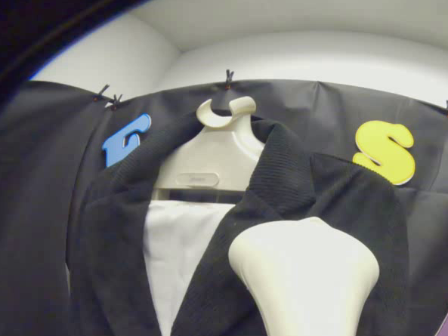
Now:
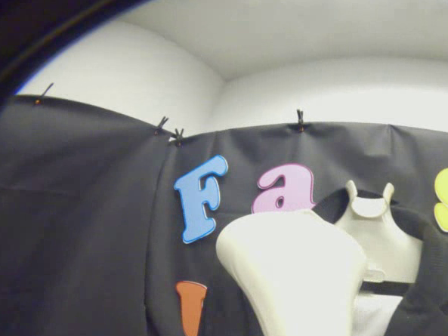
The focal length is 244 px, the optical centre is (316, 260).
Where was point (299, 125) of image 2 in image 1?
[226, 84]
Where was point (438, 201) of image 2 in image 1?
[358, 150]
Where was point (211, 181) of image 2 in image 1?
[134, 138]
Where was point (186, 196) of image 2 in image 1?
[111, 154]
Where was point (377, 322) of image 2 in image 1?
[204, 234]
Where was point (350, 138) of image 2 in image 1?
[274, 93]
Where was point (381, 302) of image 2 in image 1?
[211, 210]
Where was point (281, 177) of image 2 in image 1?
hidden
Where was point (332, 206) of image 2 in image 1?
[188, 122]
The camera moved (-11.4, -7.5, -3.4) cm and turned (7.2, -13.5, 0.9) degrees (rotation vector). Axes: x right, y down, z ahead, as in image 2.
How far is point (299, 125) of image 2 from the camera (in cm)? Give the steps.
Same point in image 1: (226, 84)
Lens distortion: too large to triangulate
Estimated depth ≈ 79.5 cm
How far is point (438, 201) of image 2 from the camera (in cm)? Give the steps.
Same point in image 1: (358, 150)
Lens distortion: too large to triangulate
Estimated depth ≈ 66.4 cm
